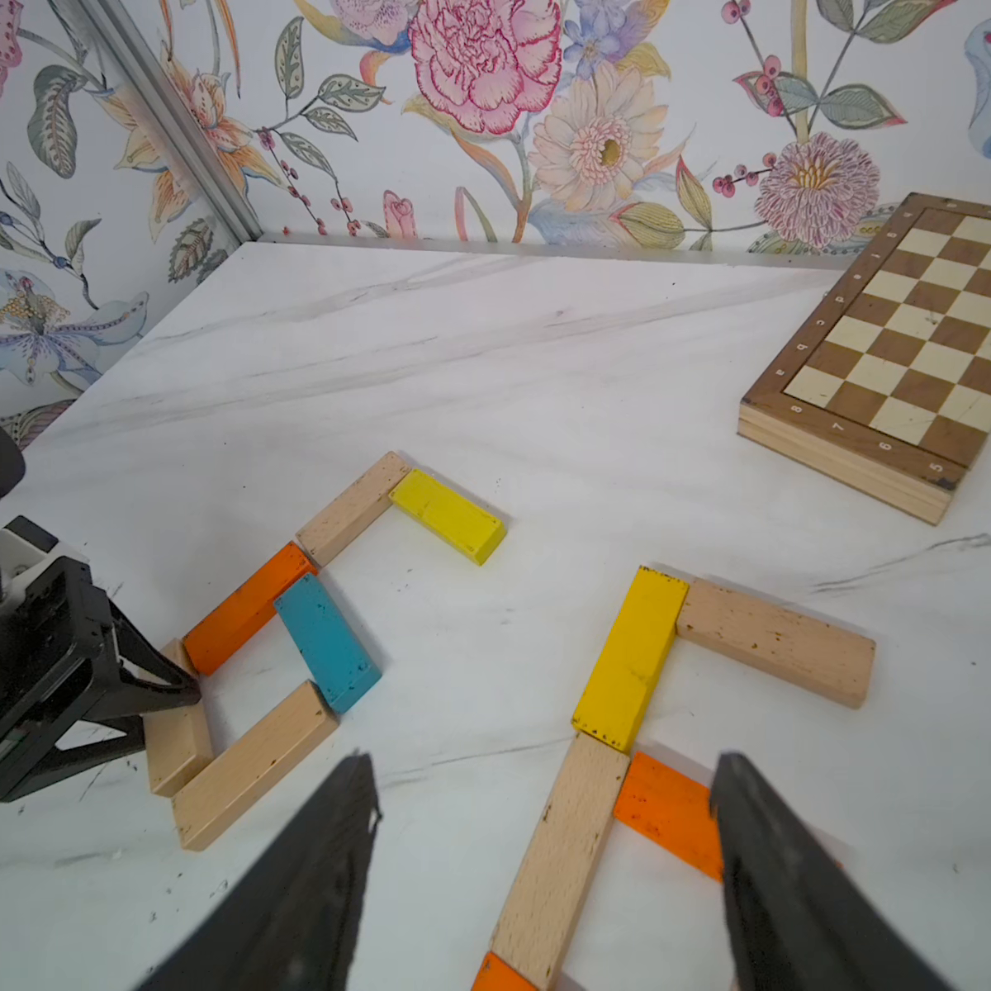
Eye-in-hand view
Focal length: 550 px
Question: Does the yellow block located at (625, 675) measure less than 1.3 centimetres from side to side?
Answer: nope

Question: What's the physical length of the yellow block located at (625, 675)? No need to be exact. Don't use digits.
Answer: nine centimetres

Question: Tell me the distance from the viewpoint to the yellow block located at (625, 675). No need to be exact. Don't use digits.
Answer: twenty-eight centimetres

Question: What distance separates the chequered board located at (917, 345) from the camera? No need to be exact. Don't use digits.
Answer: thirty-four centimetres

